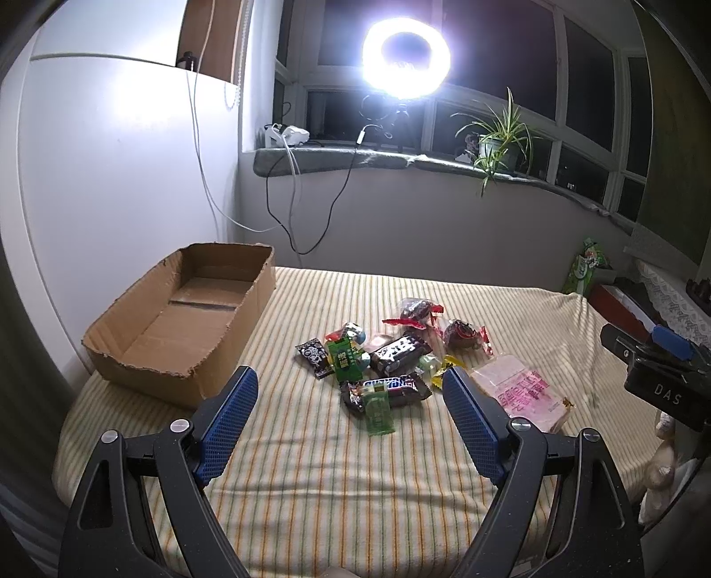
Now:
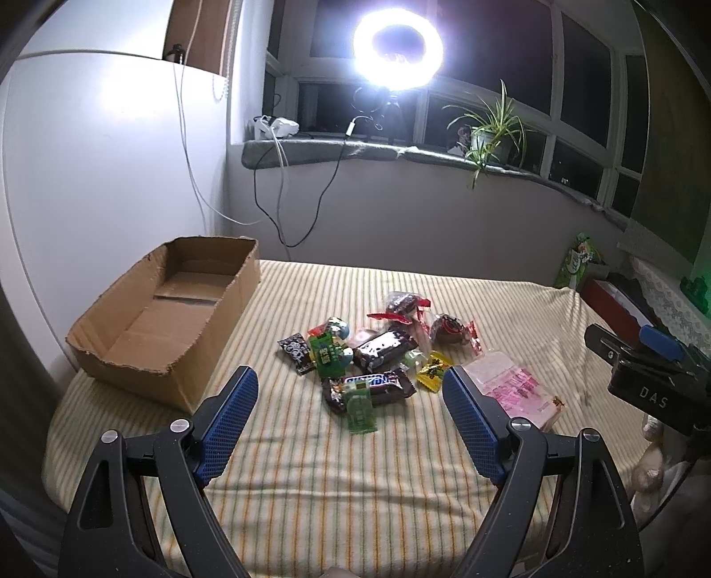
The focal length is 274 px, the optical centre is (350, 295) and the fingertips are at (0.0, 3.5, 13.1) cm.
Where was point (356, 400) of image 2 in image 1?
[374, 403]
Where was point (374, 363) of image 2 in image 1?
[391, 367]
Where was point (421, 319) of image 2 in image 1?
[434, 325]
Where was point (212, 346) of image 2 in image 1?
[231, 350]
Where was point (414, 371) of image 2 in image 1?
[429, 374]
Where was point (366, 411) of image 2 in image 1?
[384, 413]
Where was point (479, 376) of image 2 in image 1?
[492, 378]
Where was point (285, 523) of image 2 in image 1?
[306, 522]
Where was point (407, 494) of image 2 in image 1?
[424, 492]
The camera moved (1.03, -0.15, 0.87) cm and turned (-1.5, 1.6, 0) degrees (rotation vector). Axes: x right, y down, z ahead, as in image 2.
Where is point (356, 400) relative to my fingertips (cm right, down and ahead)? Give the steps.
In image 1: (374, 403)
Lens distortion: too large to triangulate
Estimated depth ≈ 22.3 cm
Right of the camera ≈ 0.5 cm
Down from the camera ≈ 9.0 cm
From the fingertips = (right, down, depth) - fingertips = (0.5, 9.0, 22.3) - (0.0, 3.5, 13.1) = (0.5, 5.5, 9.2) cm
Between the fingers? no
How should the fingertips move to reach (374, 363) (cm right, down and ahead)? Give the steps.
In image 1: (391, 367)
Lens distortion: small
With the camera's turn undone = (391, 367) rotated by (1.5, -1.6, 0) degrees = (383, 359)
Parallax in x = 383 - 374 = 9 px, too small to triangulate
Estimated depth ≈ 26.7 cm
Right of the camera ≈ 2.4 cm
Down from the camera ≈ 6.8 cm
From the fingertips = (right, down, depth) - fingertips = (2.4, 6.8, 26.7) - (0.0, 3.5, 13.1) = (2.4, 3.3, 13.6) cm
Between the fingers? no
